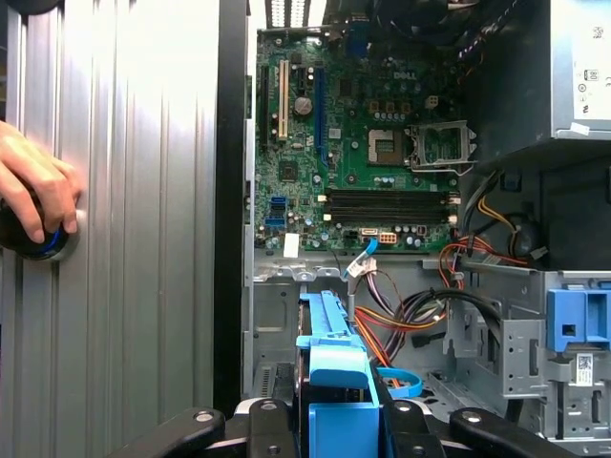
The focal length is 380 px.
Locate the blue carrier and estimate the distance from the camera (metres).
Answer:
(335, 382), 0.111 metres

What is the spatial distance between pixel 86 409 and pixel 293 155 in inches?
14.65

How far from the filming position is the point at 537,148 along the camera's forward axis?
0.324m

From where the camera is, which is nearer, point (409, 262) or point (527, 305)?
point (527, 305)

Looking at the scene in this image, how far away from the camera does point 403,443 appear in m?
0.090

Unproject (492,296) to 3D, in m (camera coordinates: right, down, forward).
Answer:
(0.179, 0.060, 0.361)

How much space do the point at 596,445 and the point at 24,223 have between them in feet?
1.731

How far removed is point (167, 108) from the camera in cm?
43.3

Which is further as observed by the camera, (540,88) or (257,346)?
(257,346)

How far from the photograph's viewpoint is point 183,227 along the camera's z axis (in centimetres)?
43.3

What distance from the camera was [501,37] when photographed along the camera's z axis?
1.194 feet

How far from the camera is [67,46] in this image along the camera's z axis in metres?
0.427

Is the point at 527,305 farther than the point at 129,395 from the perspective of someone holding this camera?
No

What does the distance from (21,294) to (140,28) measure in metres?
0.333

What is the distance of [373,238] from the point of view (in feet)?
1.387

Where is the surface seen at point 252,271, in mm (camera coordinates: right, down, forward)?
(-38, 27, 272)

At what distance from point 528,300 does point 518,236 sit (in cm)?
16.0

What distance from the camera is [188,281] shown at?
43.2 centimetres
